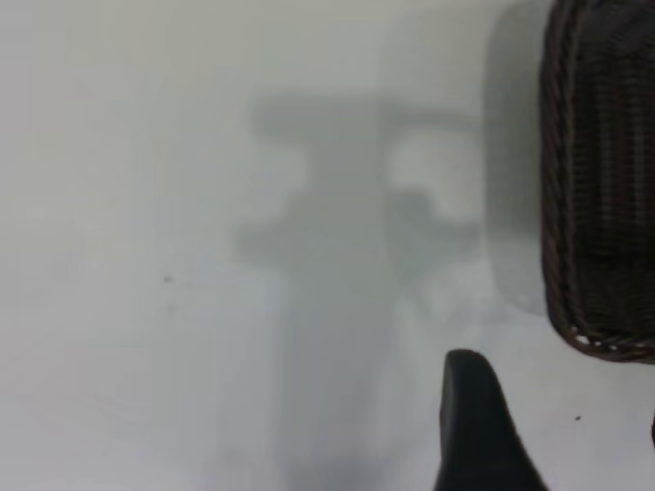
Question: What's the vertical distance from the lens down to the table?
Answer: Around 16.8 in.

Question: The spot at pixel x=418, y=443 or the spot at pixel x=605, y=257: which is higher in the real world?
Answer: The spot at pixel x=605, y=257.

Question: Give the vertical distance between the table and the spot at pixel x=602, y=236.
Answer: Around 0.8 in.

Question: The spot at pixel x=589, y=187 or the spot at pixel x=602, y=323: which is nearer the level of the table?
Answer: The spot at pixel x=589, y=187.

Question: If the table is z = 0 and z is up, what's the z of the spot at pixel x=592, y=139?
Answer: Around 0.6 in.

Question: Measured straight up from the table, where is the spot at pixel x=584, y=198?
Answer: Around 0.6 in.

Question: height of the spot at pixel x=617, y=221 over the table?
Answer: Around 0.7 in.

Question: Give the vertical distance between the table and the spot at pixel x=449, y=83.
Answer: Around 0.0 in.

